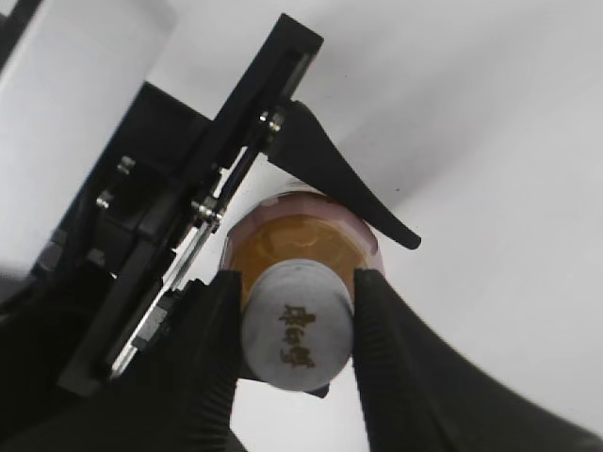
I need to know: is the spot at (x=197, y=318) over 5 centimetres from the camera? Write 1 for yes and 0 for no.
1
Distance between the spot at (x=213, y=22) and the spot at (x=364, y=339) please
27.7 centimetres
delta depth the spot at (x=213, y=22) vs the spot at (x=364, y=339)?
21.6 centimetres
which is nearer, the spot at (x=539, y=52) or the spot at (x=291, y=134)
The spot at (x=291, y=134)
